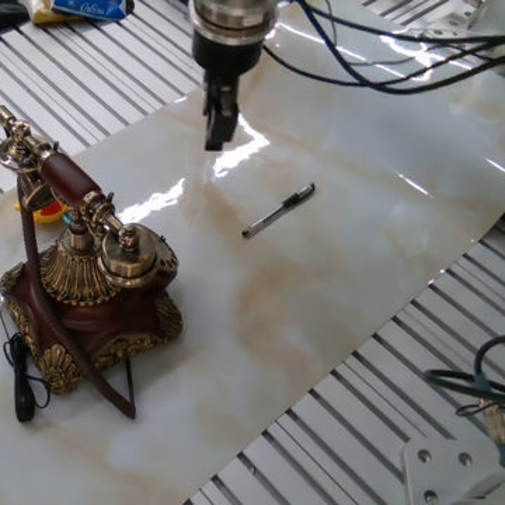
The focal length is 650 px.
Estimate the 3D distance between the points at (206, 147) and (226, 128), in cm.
7.3
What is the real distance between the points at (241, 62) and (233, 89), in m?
0.033
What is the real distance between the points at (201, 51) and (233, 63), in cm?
3.5
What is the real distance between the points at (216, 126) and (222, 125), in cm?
0.6
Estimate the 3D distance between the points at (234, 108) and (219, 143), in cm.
8.3
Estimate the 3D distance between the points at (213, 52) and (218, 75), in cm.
2.9
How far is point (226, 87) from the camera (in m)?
0.681
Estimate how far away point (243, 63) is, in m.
0.660
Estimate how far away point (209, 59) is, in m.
0.658
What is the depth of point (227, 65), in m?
0.657
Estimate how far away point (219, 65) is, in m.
0.658
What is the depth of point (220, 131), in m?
0.717
